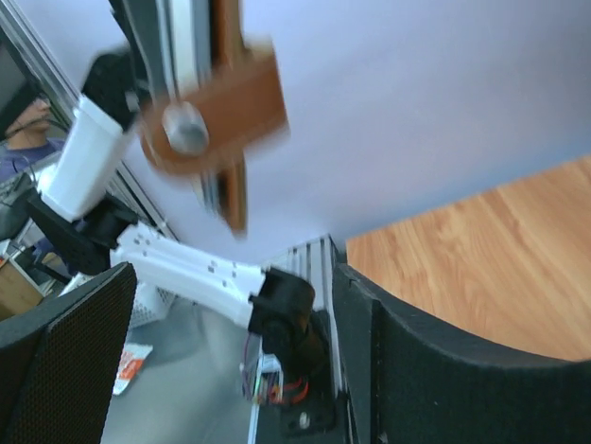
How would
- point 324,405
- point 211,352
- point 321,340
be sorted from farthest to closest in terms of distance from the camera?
point 211,352 → point 321,340 → point 324,405

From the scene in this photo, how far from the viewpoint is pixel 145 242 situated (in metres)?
0.505

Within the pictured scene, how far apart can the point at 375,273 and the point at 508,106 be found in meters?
0.338

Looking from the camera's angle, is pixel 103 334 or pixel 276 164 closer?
pixel 103 334

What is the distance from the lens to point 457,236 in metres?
0.661

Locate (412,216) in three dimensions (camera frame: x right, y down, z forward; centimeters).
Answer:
(21.6, -1.1, 79.1)

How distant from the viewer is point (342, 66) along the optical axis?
0.665m

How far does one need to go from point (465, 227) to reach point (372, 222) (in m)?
0.180

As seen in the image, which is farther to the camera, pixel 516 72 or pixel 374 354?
pixel 516 72

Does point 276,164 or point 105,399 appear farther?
point 276,164

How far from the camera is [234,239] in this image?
2.759ft

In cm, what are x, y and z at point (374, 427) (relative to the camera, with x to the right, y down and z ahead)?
(1.9, 5.0, 10.2)

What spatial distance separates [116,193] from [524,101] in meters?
0.716

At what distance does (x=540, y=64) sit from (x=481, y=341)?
2.321 feet

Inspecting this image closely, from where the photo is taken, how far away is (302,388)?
527 millimetres

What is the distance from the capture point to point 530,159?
0.723 m

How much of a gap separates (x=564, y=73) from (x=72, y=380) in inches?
30.43

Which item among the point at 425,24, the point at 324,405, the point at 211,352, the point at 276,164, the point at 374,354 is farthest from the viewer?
the point at 276,164

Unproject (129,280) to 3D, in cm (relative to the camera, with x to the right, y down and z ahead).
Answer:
(-5.8, 2.0, 13.6)

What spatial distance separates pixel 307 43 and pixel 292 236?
36.2 centimetres

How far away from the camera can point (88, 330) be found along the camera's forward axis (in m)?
0.100

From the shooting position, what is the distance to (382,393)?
3.79 inches

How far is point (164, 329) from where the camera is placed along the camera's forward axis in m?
0.806
